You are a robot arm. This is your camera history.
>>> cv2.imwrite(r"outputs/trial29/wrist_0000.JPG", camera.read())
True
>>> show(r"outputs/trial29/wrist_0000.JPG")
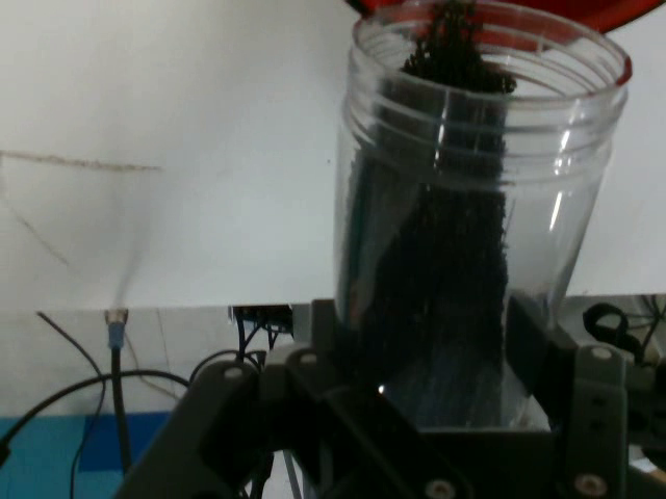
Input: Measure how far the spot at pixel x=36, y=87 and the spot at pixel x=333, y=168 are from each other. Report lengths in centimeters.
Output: Just about 14.8 cm.
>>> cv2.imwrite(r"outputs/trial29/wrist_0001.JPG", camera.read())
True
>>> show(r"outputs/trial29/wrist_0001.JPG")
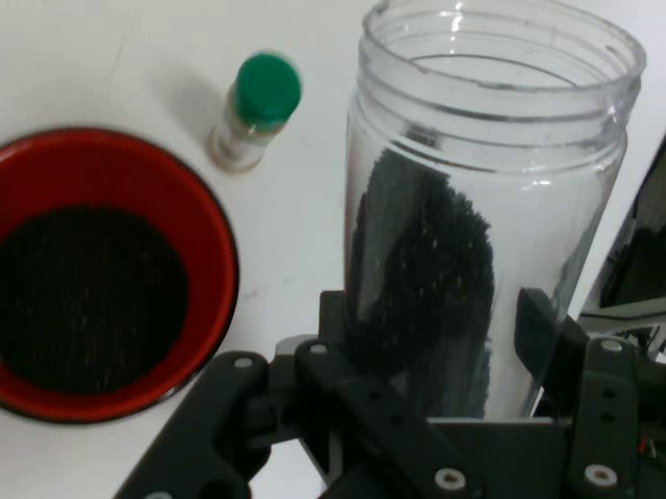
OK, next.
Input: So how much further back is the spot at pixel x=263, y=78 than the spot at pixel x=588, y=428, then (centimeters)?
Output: About 23.9 cm.
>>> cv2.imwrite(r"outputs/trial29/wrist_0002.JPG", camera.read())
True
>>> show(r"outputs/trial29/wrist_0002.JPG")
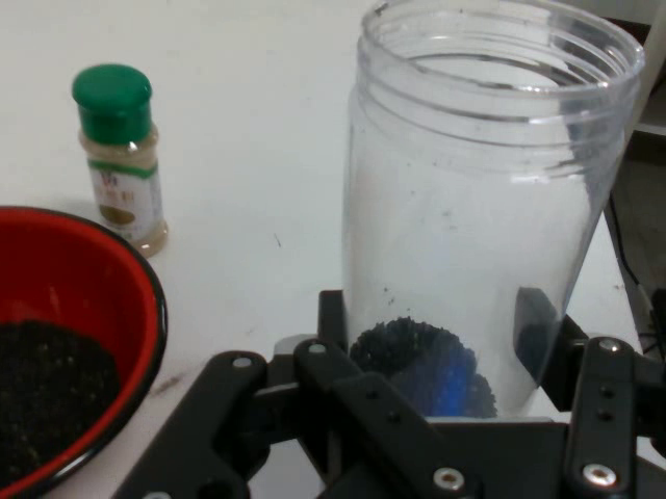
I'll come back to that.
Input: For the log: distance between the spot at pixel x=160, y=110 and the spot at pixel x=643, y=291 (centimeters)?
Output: About 119.8 cm, straight-line.
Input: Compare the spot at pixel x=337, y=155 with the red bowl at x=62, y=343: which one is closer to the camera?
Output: The nearer one is the red bowl at x=62, y=343.
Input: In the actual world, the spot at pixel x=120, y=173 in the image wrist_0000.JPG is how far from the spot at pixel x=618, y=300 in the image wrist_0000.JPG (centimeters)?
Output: Best guess: 59.2 cm.
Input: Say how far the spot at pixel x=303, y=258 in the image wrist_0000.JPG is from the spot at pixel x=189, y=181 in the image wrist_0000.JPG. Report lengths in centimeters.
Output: My estimate is 9.2 cm.
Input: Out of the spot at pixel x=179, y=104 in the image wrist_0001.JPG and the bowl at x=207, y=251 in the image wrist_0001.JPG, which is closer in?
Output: That would be the bowl at x=207, y=251 in the image wrist_0001.JPG.
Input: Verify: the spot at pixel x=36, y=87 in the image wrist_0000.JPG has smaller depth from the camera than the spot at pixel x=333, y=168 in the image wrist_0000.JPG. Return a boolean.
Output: True
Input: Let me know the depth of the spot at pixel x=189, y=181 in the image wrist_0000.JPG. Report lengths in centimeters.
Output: About 33.8 cm.
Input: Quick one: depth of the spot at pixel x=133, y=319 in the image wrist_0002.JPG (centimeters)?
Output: Around 27.4 cm.
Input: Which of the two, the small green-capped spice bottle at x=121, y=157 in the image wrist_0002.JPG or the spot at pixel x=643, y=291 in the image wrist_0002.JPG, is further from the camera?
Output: The spot at pixel x=643, y=291 in the image wrist_0002.JPG.
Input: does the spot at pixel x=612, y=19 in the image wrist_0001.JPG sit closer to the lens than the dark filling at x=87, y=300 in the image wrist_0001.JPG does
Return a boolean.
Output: False
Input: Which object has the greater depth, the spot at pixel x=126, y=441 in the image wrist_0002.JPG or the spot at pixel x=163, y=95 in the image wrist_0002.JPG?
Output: I'd go with the spot at pixel x=163, y=95 in the image wrist_0002.JPG.
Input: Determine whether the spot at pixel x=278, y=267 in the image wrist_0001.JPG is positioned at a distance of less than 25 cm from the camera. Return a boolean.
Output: False
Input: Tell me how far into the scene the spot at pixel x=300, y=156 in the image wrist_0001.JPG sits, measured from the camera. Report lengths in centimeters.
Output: 46.4 cm from the camera.
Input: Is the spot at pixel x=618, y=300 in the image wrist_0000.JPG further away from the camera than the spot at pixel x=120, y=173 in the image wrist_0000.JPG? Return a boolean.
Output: True
